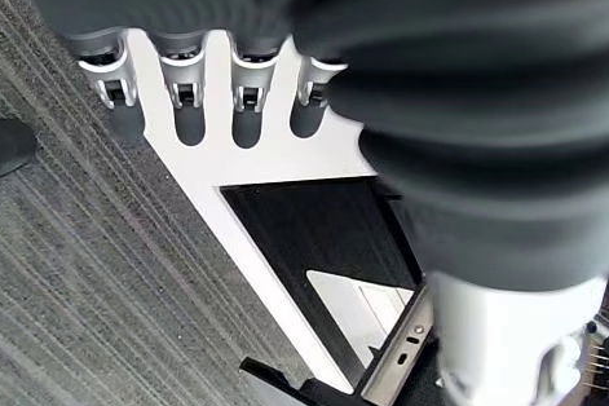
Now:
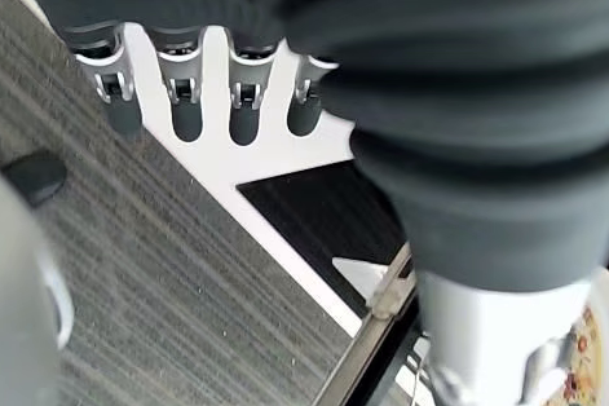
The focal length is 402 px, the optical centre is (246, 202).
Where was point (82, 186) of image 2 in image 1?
[51, 165]
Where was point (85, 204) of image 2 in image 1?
[52, 186]
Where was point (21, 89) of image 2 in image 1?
out of view
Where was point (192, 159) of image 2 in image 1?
[170, 153]
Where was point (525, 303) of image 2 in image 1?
on the gripper
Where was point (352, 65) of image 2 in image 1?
on the gripper
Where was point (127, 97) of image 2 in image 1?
on the gripper
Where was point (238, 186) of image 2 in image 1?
[213, 187]
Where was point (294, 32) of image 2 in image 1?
on the gripper
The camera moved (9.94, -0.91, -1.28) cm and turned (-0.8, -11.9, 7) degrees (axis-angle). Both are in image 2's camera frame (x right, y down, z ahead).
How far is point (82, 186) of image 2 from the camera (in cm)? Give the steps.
In image 1: (51, 165)
Lens distortion: small
Without the rotation = (51, 165) rotated by (0.8, 11.9, -7) degrees = (143, 180)
Parallax in x = 143 - 82 = 61 px
Pixels from centre = 143 - 246 = -103 px
Depth = (focal length * move right - pixels from centre * move ahead) / parallax = (402 * 9.94 - (-103) * (-1.28)) / 61 = (3995.88 - 131.84) / 61 = 3864.04 / 61 = 63.3 cm
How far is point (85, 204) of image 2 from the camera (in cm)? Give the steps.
In image 1: (52, 186)
Lens distortion: small
Without the rotation = (52, 186) rotated by (0.8, 11.9, -7) degrees = (146, 199)
Parallax in x = 146 - 85 = 61 px
Pixels from centre = 146 - 246 = -100 px
Depth = (focal length * move right - pixels from centre * move ahead) / parallax = (402 * 9.94 - (-100) * (-1.28)) / 61 = (3995.88 - 128) / 61 = 3867.88 / 61 = 63.4 cm
